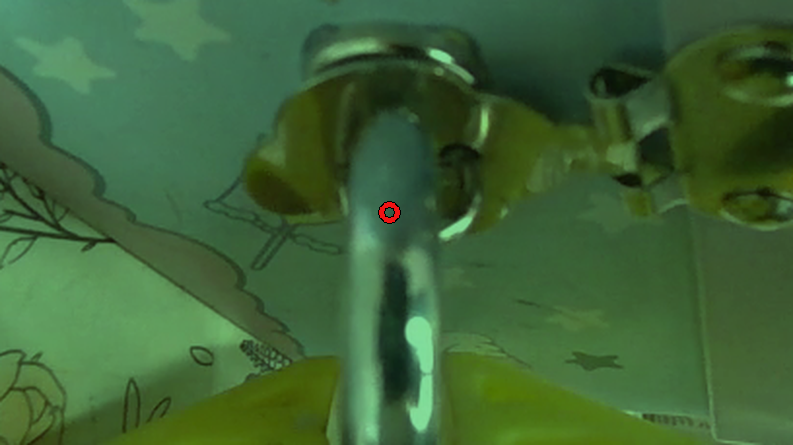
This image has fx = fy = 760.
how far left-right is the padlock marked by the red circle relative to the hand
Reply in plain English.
Approximately 1 mm to the left.
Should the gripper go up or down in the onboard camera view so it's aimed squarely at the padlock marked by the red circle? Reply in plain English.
Shift up, then it points at the padlock marked by the red circle.
